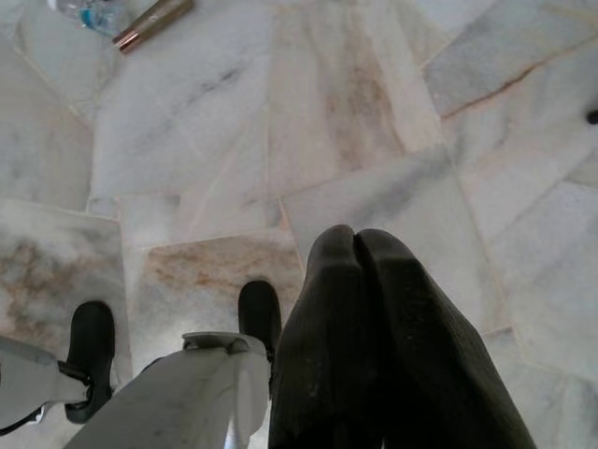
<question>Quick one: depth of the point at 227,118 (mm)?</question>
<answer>The point at 227,118 has a depth from the camera of 686 mm.</answer>
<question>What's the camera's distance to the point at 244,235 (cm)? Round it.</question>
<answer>The point at 244,235 is at a depth of 67 cm.</answer>
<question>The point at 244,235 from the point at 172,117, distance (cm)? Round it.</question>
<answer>A string stretched from the point at 244,235 to the point at 172,117 would measure 25 cm.</answer>
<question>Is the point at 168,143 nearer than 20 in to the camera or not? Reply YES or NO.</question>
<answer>NO</answer>
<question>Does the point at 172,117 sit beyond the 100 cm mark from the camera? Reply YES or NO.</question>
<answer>NO</answer>
